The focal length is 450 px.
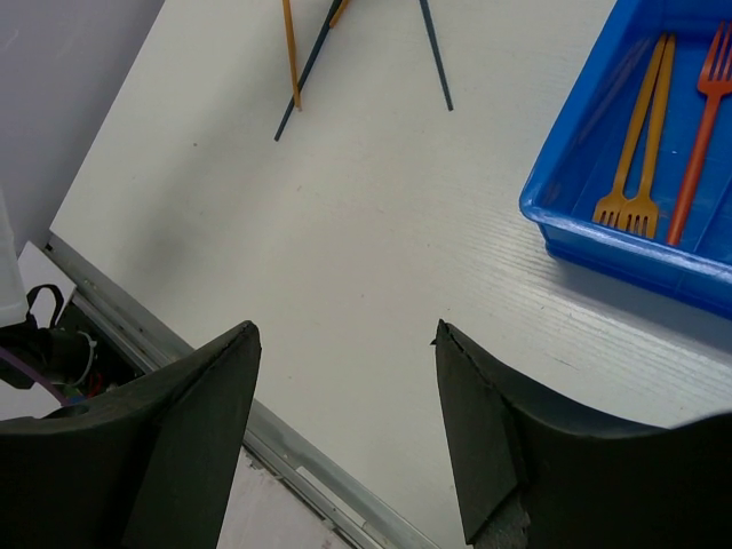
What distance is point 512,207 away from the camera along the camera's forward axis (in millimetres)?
351

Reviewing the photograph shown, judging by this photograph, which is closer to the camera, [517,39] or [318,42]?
[517,39]

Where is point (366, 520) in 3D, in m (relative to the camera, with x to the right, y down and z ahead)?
(0.000, 0.185, 0.344)

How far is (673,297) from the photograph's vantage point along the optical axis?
281 mm

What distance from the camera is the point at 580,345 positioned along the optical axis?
30.4 centimetres

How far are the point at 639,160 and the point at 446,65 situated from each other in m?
0.195

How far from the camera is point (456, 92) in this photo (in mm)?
403

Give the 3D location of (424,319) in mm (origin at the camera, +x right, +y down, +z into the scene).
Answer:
(47, 31, 363)

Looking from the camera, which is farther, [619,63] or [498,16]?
[498,16]

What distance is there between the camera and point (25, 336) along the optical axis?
460 millimetres

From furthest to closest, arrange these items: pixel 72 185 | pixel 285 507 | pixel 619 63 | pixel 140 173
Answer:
pixel 72 185
pixel 140 173
pixel 285 507
pixel 619 63

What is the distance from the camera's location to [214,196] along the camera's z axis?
20.82 inches

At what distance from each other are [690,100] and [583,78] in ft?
0.336

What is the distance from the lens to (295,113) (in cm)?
49.7

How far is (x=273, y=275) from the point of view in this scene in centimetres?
45.2

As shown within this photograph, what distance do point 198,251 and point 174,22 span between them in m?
0.406

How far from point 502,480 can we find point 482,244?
294 millimetres

